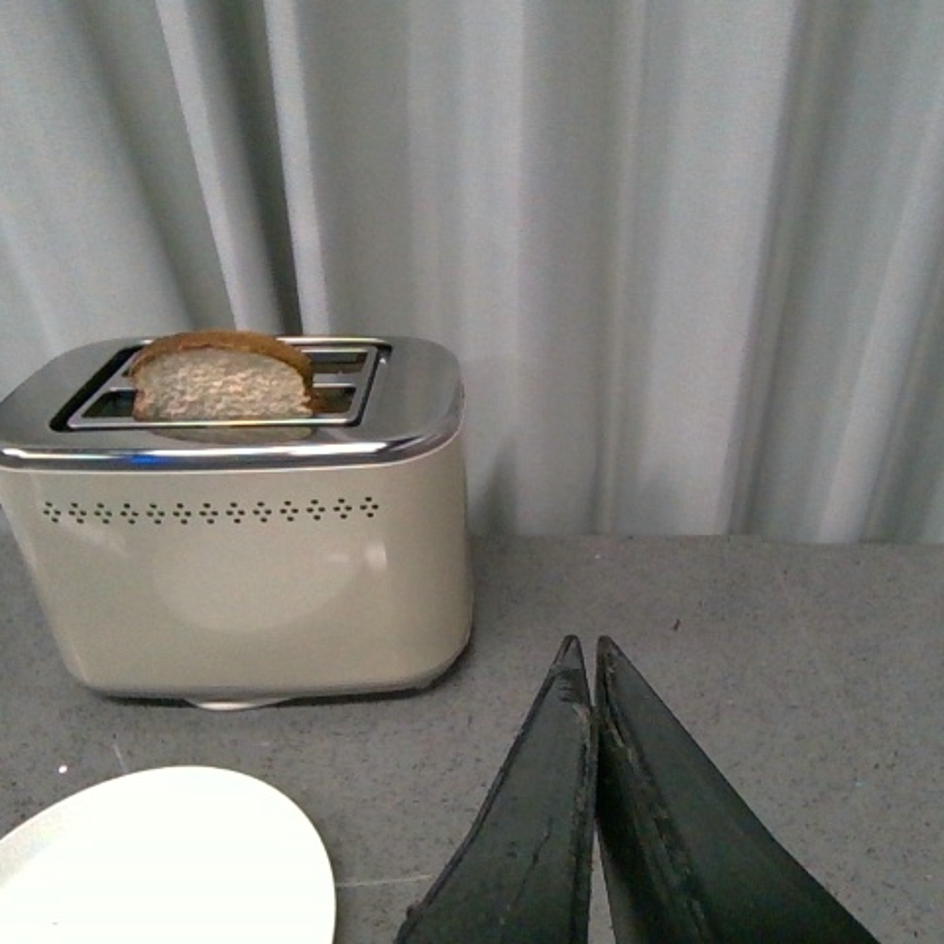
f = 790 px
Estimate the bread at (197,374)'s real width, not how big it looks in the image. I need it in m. I'd put it at 0.045 metres.
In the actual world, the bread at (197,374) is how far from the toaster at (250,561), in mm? approx 99 millimetres
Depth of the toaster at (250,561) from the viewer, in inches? I'd say 16.0 inches.
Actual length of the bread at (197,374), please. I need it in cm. 9.1 centimetres, roughly.
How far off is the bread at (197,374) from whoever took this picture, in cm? Its depth is about 39.4 centimetres.
